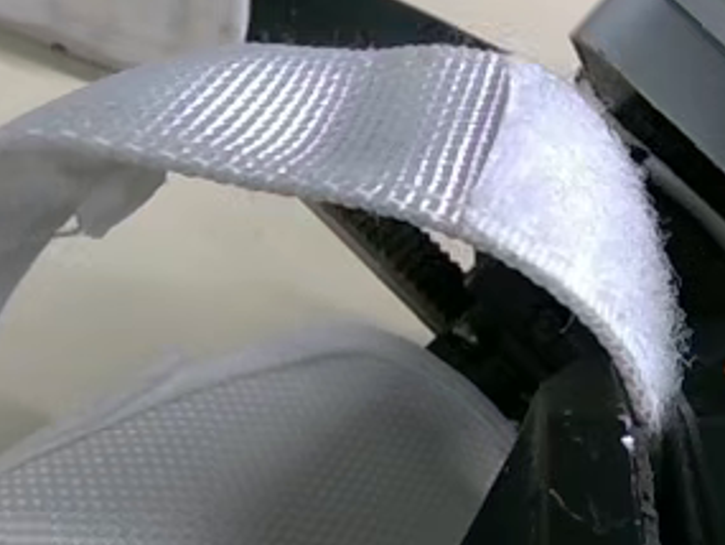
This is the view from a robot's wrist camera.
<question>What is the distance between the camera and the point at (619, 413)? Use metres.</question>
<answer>0.080 metres.</answer>
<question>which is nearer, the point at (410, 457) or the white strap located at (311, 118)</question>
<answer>The white strap located at (311, 118).</answer>
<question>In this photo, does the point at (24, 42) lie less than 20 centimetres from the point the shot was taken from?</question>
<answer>No.</answer>
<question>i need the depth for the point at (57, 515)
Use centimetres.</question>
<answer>10.8 centimetres.</answer>
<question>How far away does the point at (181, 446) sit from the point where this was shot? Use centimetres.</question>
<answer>11.1 centimetres.</answer>
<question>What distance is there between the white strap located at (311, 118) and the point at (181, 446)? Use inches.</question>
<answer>1.7 inches.</answer>
